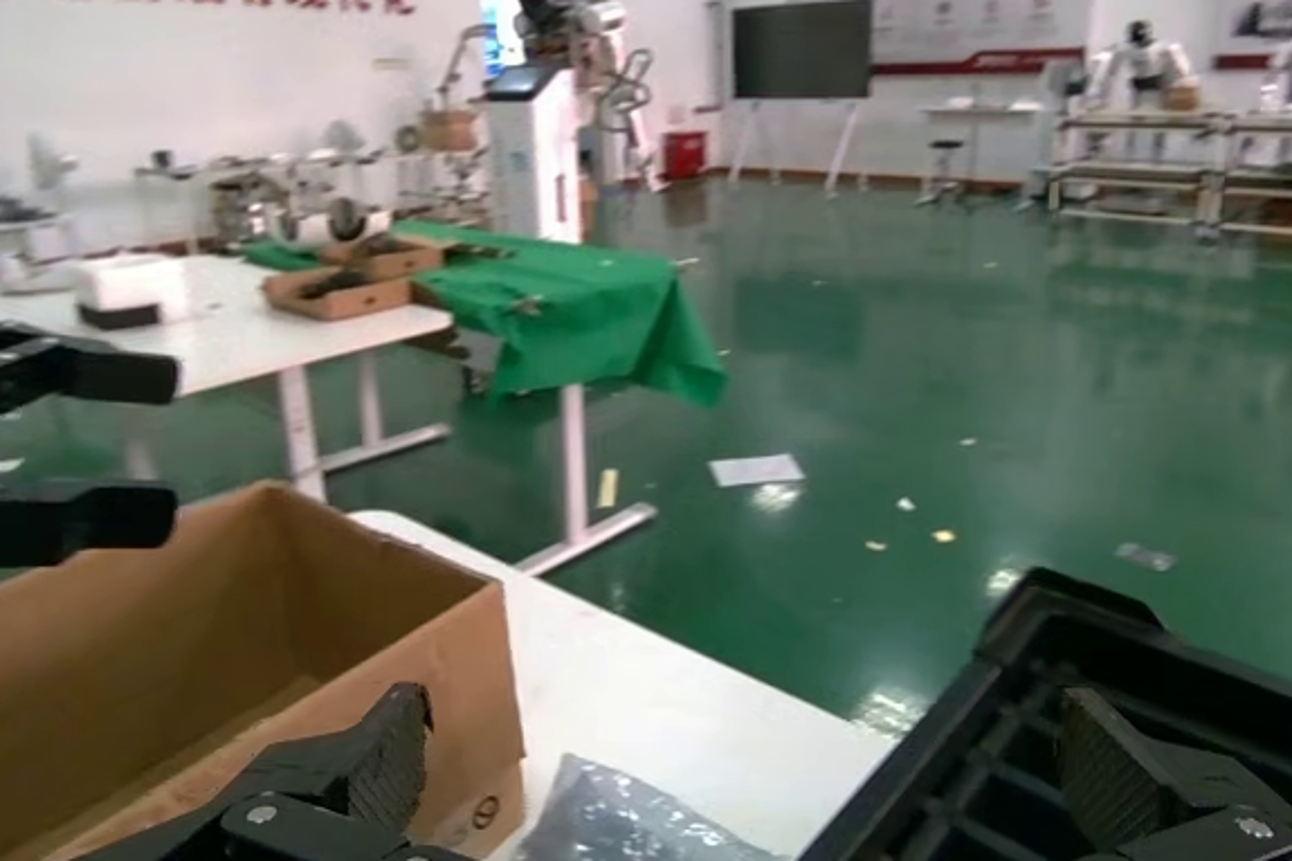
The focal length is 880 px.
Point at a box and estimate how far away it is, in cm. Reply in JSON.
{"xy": [374, 297], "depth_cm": 172.0}
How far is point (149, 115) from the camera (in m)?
5.82
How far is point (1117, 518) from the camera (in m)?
2.35
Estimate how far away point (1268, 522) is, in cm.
232.4
